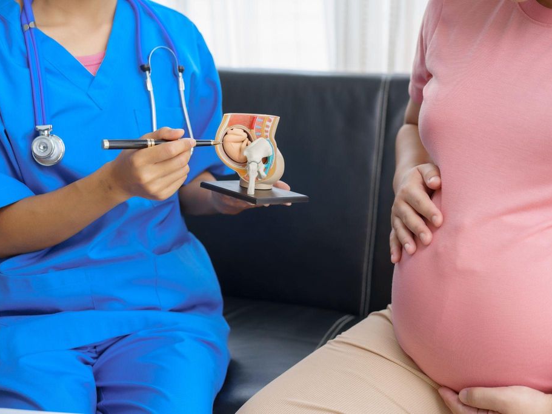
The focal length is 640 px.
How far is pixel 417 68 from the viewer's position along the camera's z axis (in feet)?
3.96

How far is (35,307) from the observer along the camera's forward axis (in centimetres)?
106

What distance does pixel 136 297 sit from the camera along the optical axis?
43.8 inches

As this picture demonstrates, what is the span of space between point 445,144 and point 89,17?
2.19 feet

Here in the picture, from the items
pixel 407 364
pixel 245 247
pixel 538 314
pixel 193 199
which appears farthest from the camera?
pixel 245 247

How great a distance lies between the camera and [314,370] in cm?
104

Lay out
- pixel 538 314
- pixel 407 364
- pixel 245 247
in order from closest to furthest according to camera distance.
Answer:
pixel 538 314 < pixel 407 364 < pixel 245 247

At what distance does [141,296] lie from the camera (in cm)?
112

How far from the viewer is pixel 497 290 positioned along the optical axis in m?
0.88

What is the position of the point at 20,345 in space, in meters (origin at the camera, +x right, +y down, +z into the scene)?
(-0.40, 0.22, 1.00)

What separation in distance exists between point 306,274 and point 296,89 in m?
0.47

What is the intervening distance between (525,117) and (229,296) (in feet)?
3.31

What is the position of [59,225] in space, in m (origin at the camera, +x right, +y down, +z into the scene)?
(-0.35, 0.03, 1.03)

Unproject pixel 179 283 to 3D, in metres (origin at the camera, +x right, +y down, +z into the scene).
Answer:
(-0.18, 0.14, 1.16)

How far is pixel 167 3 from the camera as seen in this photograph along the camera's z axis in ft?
8.29

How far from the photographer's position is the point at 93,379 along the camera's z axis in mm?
1019

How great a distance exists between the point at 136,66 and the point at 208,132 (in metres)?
0.21

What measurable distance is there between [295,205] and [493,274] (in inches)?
29.8

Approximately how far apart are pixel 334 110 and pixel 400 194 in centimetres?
55

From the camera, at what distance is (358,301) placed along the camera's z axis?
1595mm

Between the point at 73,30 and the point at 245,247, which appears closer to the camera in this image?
the point at 73,30

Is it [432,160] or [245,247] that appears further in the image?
[245,247]
